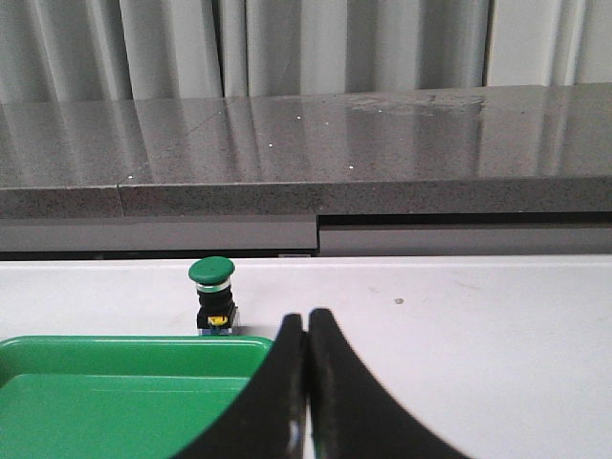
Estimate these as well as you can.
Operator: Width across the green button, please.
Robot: 37 mm
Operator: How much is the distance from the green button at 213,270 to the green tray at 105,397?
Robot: 127 mm
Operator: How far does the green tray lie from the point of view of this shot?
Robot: 371 mm
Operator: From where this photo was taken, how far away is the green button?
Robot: 395 mm
